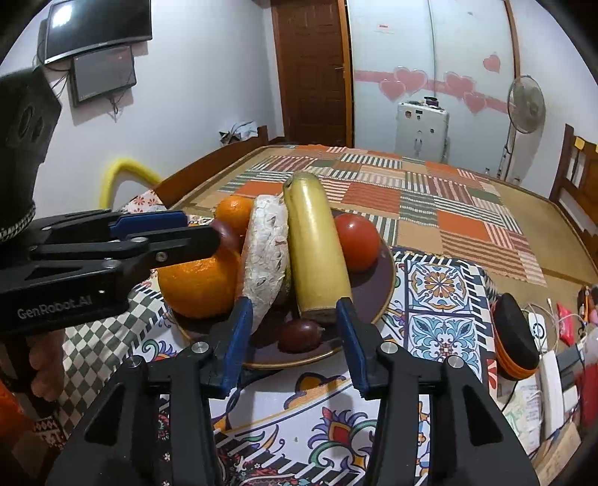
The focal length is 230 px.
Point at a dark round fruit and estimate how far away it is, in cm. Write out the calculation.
Pixel: (301, 334)
Edge pixels: (278, 336), (323, 337)
Apparent size = √((323 − 278)² + (337 − 336)²) = 45 px
Real size ≈ 2.8 cm
Depth = focal length × real size / apparent size = 230 × 2.8 / 45 = 14.3 cm
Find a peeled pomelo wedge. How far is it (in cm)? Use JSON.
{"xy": [267, 246], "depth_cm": 13.0}
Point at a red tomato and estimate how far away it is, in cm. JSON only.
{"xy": [357, 241], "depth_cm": 17.1}
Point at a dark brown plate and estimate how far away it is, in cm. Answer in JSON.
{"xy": [378, 284], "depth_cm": 16.9}
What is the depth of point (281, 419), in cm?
11.4
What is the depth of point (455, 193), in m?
0.71
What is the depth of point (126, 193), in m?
1.09
